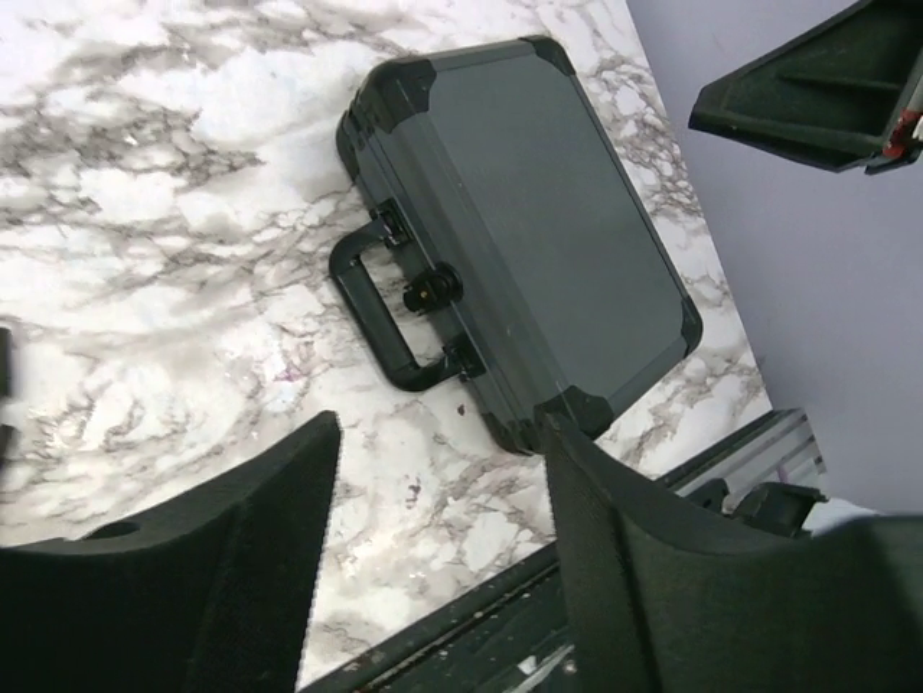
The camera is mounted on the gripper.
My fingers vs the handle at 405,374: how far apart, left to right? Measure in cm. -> 4.1 cm to the left.
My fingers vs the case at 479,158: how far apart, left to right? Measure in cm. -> 1.7 cm to the right.
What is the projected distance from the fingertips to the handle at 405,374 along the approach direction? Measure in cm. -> 19.3 cm.
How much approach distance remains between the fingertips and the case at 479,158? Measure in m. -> 0.303 m.
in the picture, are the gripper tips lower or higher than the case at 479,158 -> Lower.
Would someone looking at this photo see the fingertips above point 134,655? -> Yes.
